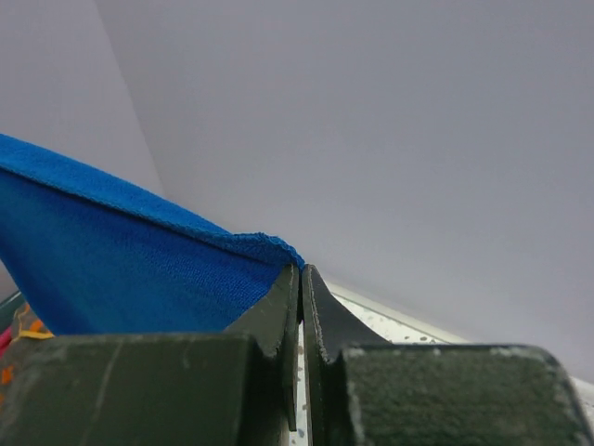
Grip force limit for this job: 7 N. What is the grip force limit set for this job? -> 7 N
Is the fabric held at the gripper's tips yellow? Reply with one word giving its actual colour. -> Blue
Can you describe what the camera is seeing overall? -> A dark gripper at the bottom of the view is pinching the corner of a blue cloth, which stretches away to the left. Behind it is a plain, pale grey wall above a light speckled surface. Some red and orange items are partly visible at the lower left edge.
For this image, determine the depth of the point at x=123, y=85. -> 80cm or so.
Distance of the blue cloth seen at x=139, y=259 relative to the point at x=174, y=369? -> Around 16cm.
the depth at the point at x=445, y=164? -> 52cm or so.
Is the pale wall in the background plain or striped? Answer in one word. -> Plain
